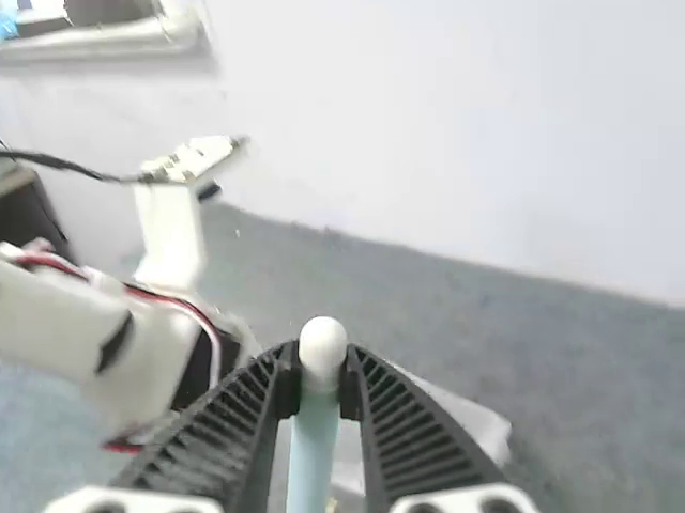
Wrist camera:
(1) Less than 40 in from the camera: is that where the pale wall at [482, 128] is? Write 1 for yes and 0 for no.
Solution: 1
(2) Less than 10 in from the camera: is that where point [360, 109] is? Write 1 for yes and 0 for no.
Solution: 0
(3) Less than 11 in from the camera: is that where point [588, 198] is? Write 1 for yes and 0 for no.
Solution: 0
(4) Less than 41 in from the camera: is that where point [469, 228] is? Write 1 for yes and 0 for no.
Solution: 1
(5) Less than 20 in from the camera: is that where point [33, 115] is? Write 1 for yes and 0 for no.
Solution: 0
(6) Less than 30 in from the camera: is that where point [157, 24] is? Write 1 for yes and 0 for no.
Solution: 1
